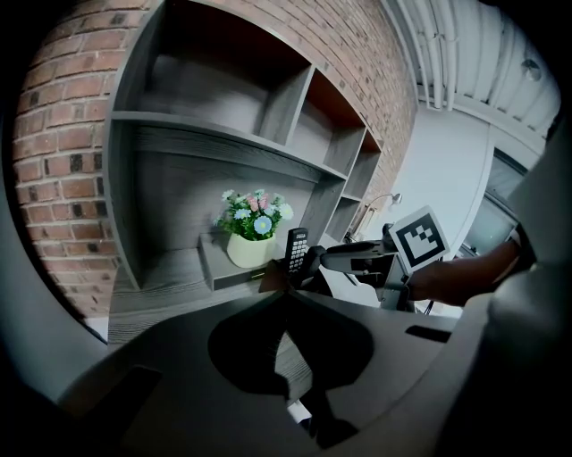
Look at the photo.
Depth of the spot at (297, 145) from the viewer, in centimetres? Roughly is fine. 42 cm from the camera.
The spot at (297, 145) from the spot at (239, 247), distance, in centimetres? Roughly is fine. About 38 cm apart.
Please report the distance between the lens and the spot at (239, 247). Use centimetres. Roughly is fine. Roughly 31 cm from the viewpoint.
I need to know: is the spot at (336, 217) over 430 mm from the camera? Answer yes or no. yes
